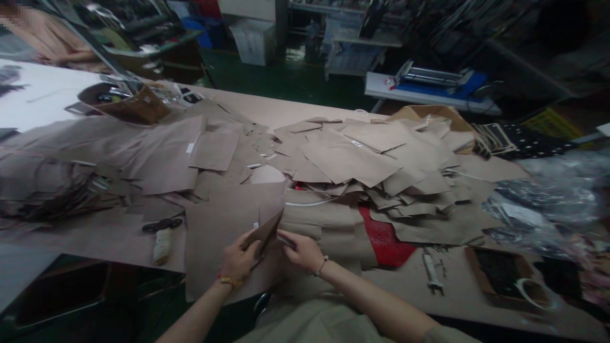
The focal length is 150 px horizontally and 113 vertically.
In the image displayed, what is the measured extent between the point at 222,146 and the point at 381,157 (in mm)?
653

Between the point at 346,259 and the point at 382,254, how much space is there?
12.8 centimetres

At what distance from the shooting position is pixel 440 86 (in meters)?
1.38

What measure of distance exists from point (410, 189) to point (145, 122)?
128.0cm

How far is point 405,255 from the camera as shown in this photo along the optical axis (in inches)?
20.11

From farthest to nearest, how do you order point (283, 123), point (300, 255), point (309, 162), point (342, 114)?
point (342, 114) > point (283, 123) > point (309, 162) > point (300, 255)

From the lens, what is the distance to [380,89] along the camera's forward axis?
1.36m

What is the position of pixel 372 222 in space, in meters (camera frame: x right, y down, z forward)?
(0.275, 0.250, 0.558)

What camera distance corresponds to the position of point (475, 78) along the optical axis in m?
1.24

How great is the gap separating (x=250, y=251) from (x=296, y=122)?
83.1 cm

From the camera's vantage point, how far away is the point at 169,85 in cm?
97.5

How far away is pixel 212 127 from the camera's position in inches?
27.92

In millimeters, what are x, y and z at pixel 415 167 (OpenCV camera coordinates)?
(441, -23, 566)

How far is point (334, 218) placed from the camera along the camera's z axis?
1.776 feet

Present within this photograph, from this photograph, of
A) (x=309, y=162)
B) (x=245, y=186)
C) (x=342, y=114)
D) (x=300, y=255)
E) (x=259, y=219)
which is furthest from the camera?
(x=342, y=114)

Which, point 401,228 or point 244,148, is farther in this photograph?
point 244,148

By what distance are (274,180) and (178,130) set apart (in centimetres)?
53.4

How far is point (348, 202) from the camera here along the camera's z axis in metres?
0.57

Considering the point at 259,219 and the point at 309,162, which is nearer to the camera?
the point at 259,219

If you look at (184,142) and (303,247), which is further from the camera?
(184,142)

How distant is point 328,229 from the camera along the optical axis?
51.9cm

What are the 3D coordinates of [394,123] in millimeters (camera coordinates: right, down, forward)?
(481, -321, 750)

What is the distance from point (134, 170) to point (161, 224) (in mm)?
303
